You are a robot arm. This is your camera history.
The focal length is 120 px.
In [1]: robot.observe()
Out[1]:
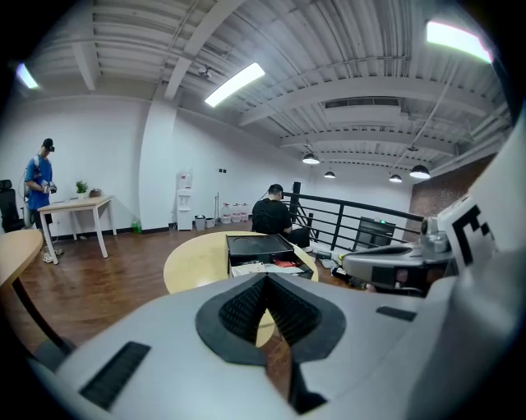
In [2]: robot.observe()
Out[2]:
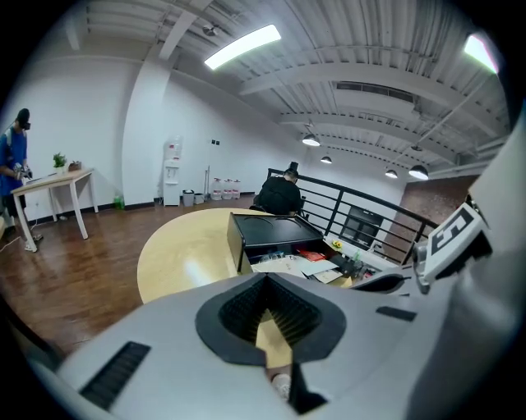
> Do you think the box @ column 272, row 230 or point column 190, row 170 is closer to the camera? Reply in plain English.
Weighing the box @ column 272, row 230 against point column 190, row 170 for camera distance, the nearer is the box @ column 272, row 230.
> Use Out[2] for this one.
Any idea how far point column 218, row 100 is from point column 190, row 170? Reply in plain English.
Point column 190, row 170 lies at a distance from point column 218, row 100 of about 5.5 ft.
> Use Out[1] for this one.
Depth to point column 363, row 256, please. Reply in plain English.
The camera is separated from point column 363, row 256 by 0.4 ft.
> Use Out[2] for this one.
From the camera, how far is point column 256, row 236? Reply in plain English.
Measured from the camera, point column 256, row 236 is 0.9 ft away.
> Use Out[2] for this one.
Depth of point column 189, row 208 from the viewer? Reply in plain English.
Measured from the camera, point column 189, row 208 is 7.1 ft away.
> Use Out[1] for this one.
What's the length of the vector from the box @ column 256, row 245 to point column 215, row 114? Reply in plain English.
In the real scene, the box @ column 256, row 245 and point column 215, row 114 are separated by 11.0 ft, point to point.
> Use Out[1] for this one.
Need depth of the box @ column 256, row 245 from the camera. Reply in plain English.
The box @ column 256, row 245 appears at a camera distance of 1.5 ft.
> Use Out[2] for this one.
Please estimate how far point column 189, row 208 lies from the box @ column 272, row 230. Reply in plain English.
Taking depth into account, point column 189, row 208 and the box @ column 272, row 230 are 7.7 ft apart.
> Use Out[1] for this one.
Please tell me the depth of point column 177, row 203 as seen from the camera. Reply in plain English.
Measured from the camera, point column 177, row 203 is 7.1 ft away.
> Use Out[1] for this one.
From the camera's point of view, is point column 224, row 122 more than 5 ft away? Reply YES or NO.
YES.
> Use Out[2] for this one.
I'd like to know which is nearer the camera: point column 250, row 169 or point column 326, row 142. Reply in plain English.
In the depth comparison of point column 250, row 169 and point column 326, row 142, the closer one is point column 250, row 169.
